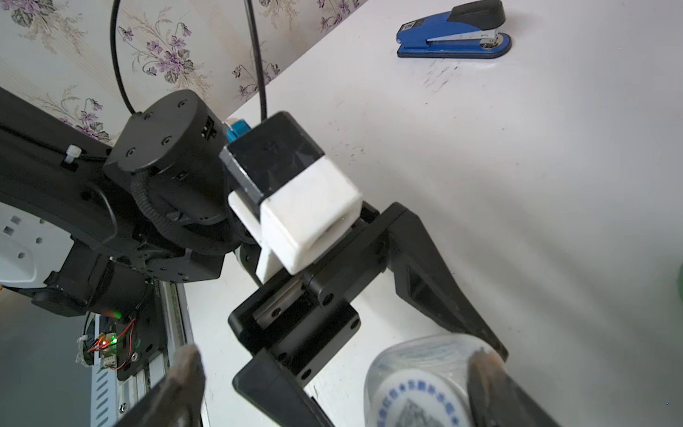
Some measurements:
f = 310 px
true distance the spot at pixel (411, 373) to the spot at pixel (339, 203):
2 inches
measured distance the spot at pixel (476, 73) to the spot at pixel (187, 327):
19 inches
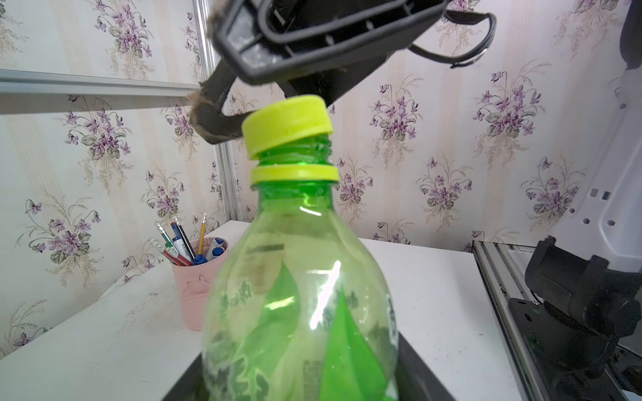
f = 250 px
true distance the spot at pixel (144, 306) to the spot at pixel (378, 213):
23 inches
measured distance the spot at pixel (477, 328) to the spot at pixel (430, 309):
3 inches
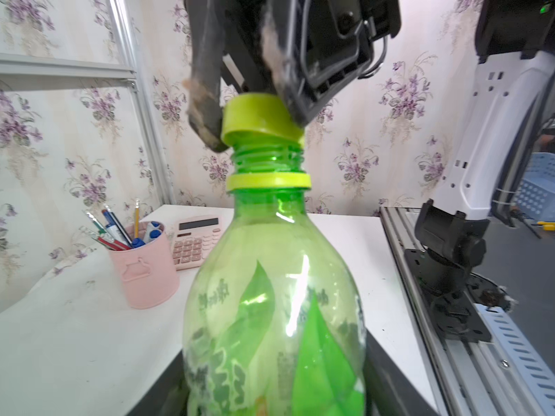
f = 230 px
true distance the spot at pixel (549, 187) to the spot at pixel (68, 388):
41 inches
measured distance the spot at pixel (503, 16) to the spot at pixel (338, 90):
13 inches
